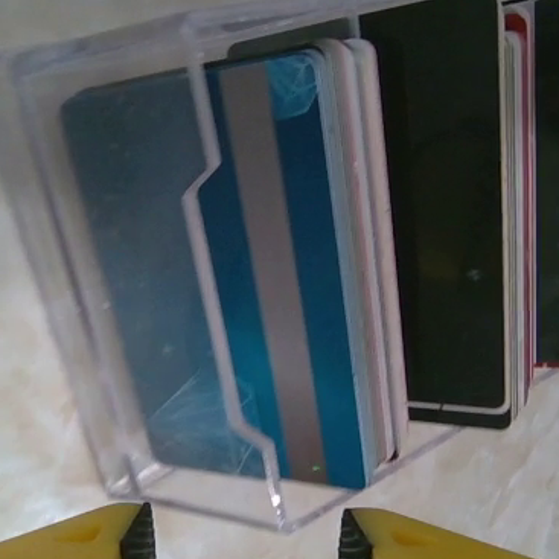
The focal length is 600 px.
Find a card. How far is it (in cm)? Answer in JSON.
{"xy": [440, 81], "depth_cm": 10.8}
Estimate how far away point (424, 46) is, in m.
0.107
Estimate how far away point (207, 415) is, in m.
0.132
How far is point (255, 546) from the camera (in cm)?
19.2
